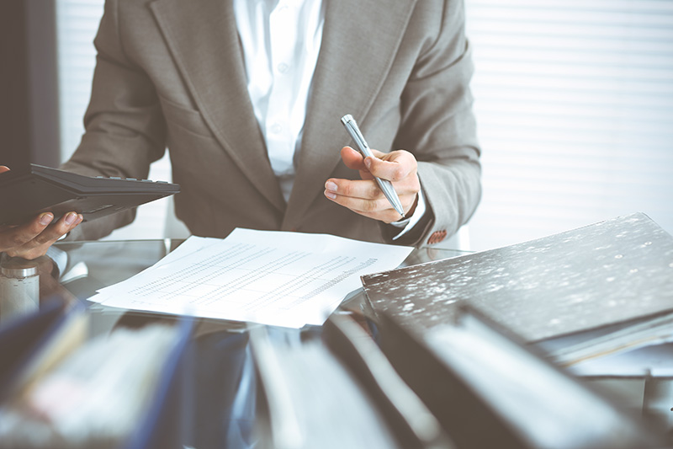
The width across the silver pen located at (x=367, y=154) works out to 11 mm.
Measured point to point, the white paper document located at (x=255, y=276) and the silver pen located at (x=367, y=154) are 184 mm apart.
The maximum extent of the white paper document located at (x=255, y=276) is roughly 313 mm.
